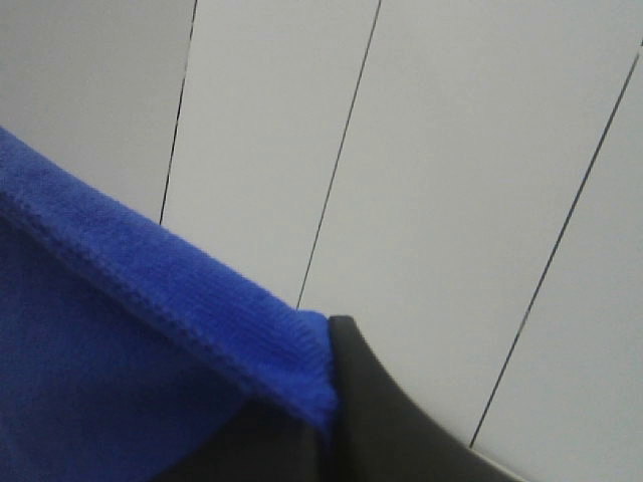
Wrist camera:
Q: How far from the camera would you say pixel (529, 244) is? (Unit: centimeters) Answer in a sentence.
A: The distance from the camera to pixel (529, 244) is 69 cm.
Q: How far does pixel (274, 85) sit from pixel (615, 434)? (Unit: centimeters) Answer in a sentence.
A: From pixel (615, 434) to pixel (274, 85) it is 70 cm.
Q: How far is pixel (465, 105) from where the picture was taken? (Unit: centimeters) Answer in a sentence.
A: The range from the camera to pixel (465, 105) is 68 cm.
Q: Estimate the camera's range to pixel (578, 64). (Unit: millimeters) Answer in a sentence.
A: Pixel (578, 64) lies at roughly 613 mm from the camera.
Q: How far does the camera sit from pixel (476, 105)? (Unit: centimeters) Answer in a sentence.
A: Pixel (476, 105) lies at roughly 67 cm from the camera.
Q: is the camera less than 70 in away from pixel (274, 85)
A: yes
